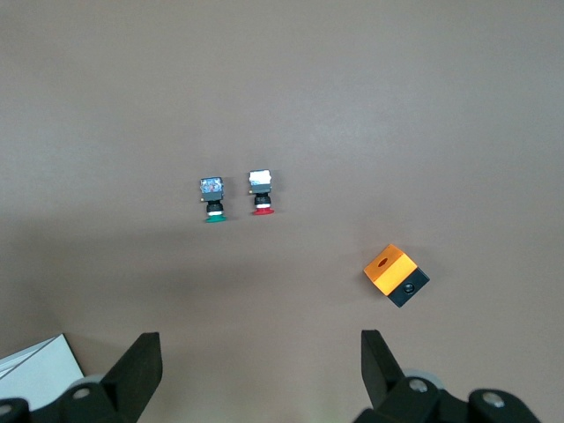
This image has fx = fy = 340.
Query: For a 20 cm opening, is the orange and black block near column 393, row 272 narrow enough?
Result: Yes.
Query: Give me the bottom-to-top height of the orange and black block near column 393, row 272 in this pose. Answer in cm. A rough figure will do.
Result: ~8 cm.
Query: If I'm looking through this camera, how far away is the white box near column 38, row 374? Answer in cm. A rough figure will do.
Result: ~57 cm.
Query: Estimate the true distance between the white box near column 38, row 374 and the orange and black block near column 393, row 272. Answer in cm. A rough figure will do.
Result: ~62 cm.
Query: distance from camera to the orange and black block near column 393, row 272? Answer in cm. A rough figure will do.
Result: ~56 cm.
